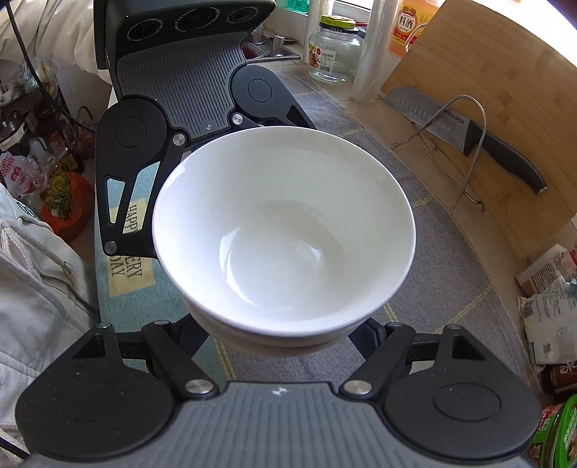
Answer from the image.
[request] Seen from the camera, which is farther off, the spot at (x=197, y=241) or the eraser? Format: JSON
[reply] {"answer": null}
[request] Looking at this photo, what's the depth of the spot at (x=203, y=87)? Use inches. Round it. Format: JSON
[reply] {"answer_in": 5}
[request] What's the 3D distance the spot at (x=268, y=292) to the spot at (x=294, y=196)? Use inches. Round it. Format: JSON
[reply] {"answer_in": 2}
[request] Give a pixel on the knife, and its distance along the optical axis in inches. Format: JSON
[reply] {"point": [469, 133], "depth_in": 10}
